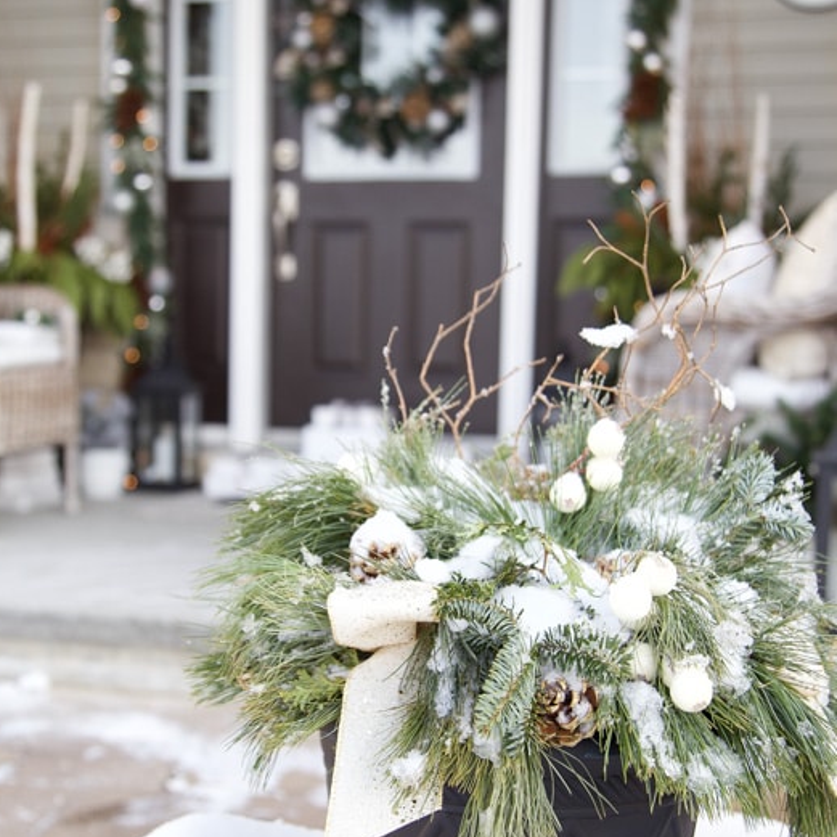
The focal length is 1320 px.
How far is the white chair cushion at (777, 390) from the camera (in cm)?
338.5
